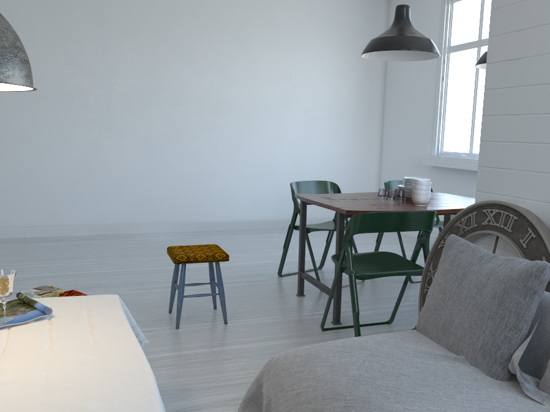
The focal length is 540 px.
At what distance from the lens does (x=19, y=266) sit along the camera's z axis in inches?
227

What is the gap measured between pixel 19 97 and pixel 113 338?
6.06 metres

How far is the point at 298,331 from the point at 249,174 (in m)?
4.42

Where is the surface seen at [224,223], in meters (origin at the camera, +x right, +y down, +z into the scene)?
(-0.75, 0.26, 8.17)

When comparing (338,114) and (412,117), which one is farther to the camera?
(338,114)

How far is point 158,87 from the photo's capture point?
25.0 feet

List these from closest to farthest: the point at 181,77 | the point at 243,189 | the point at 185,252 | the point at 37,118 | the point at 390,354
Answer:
the point at 390,354 → the point at 185,252 → the point at 37,118 → the point at 181,77 → the point at 243,189

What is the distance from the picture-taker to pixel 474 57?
6786 mm

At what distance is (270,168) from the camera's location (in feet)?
27.3

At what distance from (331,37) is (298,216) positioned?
2.81 m

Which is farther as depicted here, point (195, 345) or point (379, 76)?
point (379, 76)

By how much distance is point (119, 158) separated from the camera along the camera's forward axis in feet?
24.9

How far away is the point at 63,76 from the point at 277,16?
123 inches

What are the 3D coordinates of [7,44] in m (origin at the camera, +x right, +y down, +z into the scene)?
(-0.76, -0.46, 1.58)

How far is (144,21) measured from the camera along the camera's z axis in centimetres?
746

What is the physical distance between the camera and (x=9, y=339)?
197 centimetres

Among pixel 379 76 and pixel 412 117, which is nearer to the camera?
pixel 412 117

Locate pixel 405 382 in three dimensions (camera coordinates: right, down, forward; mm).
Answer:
(503, 678, 2055)

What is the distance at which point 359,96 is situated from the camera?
340 inches

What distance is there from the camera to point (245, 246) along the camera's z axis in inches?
279

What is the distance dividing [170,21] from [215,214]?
277 cm

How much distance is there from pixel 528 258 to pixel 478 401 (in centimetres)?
106

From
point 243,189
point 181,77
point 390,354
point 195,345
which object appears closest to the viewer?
point 390,354
